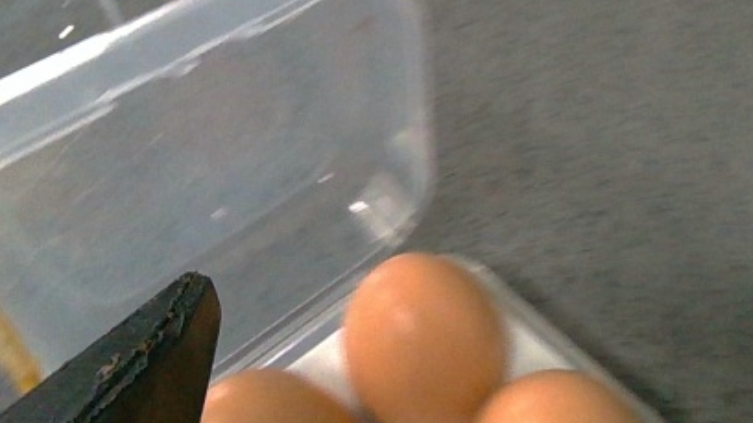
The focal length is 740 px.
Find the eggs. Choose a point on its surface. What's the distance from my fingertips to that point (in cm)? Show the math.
Where the fingertips would meet: at (502, 294), depth ≈ 10.0 cm
Eggs: at (421, 338), depth ≈ 18.0 cm
Forward = object depth − fingertip depth = 18.0 − 10.0 = 8.0 cm
Right of the fingertips ≈ -1.3 cm
Down from the fingertips ≈ 2.9 cm
Straight-line distance = √(forward² + right² + down²) = √(8.0² + (-1.3)² + 2.9²) = 8.6 cm
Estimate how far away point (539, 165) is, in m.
0.268
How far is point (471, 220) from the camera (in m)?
0.255
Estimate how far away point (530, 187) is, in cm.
26.1
